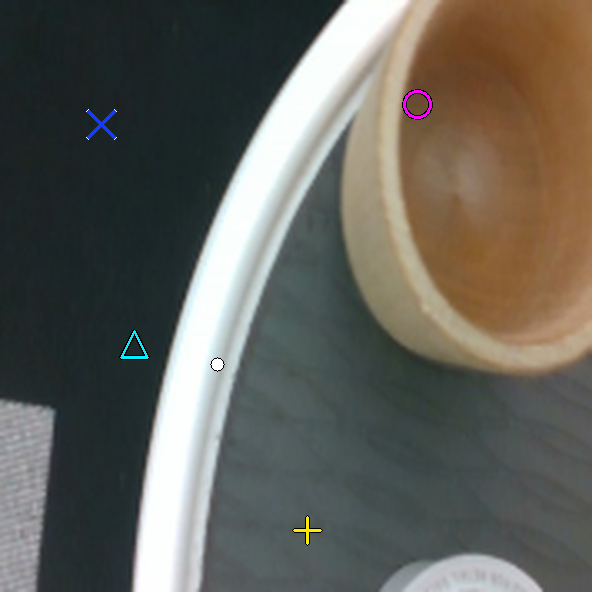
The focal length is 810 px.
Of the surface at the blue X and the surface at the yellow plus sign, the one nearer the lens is the surface at the yellow plus sign.
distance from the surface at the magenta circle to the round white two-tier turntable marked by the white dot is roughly 7.0 cm
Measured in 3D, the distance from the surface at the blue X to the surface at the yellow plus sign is 23.1 cm.
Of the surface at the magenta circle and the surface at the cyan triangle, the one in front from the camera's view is the surface at the magenta circle.
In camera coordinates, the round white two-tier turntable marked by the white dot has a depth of 21.9 cm.
